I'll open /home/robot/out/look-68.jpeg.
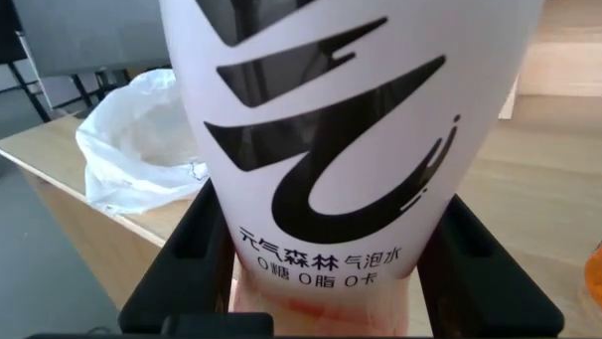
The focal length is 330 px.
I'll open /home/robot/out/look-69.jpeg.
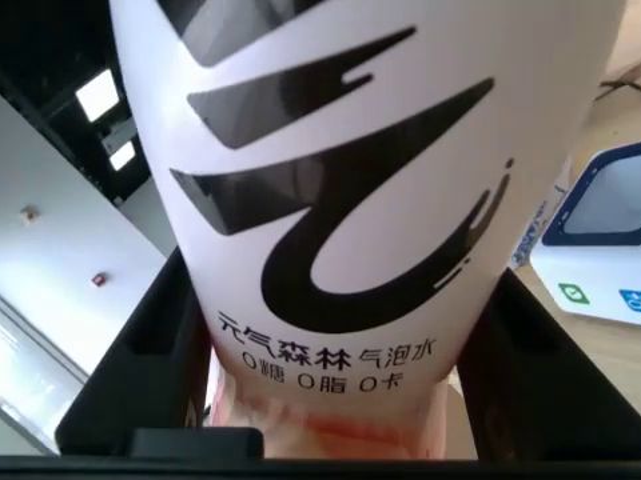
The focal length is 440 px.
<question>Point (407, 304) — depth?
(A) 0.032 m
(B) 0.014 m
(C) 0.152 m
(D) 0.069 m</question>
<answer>(D)</answer>
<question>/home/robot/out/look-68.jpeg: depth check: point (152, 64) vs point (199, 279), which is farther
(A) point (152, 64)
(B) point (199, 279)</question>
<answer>(A)</answer>
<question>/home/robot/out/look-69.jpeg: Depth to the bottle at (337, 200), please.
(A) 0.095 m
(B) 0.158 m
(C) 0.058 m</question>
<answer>(C)</answer>
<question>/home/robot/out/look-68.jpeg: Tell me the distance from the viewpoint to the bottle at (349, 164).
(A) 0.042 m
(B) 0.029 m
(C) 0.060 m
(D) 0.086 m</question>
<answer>(C)</answer>
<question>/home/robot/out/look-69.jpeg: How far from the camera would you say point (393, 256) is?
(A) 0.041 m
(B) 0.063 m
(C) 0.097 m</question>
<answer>(B)</answer>
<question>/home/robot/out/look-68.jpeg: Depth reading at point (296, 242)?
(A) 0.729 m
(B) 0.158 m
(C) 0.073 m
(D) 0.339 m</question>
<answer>(C)</answer>
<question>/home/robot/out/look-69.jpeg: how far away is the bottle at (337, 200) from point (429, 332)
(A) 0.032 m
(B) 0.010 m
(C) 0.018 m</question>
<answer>(A)</answer>
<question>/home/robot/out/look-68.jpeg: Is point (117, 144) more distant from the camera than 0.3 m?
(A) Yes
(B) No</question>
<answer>(A)</answer>
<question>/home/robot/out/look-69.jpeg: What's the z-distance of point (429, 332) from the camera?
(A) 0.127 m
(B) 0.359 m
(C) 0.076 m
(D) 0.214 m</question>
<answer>(C)</answer>
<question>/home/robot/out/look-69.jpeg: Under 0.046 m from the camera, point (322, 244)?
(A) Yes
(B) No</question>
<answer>(B)</answer>
